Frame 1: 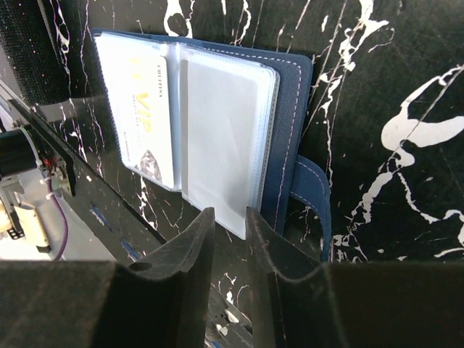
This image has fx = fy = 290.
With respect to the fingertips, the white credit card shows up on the left side of the frame.
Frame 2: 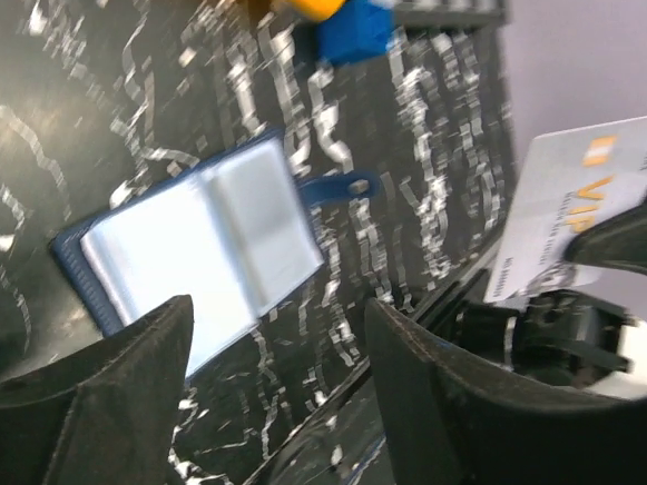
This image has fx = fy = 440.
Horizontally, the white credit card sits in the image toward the right.
